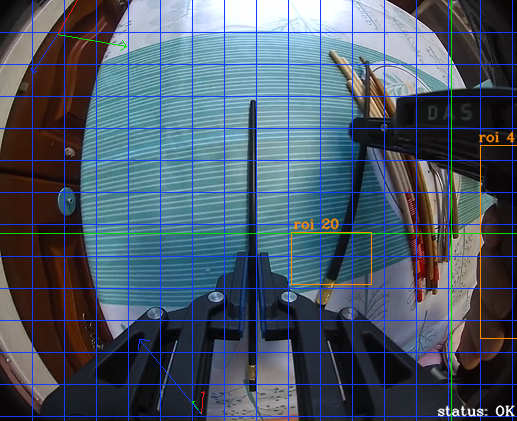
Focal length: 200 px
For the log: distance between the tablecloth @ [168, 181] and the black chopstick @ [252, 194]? approx. 5.9 centimetres
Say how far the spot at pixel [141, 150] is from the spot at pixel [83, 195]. approx. 6.6 centimetres
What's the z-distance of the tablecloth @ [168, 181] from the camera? approx. 12.8 centimetres
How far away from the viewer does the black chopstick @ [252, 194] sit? approx. 13.1 centimetres
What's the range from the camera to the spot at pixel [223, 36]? approx. 13.5 centimetres
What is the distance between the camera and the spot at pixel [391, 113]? approx. 14.1 centimetres
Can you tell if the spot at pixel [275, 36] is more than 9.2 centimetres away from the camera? yes
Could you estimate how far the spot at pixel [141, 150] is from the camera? approx. 12.6 centimetres
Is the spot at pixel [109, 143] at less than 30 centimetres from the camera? yes
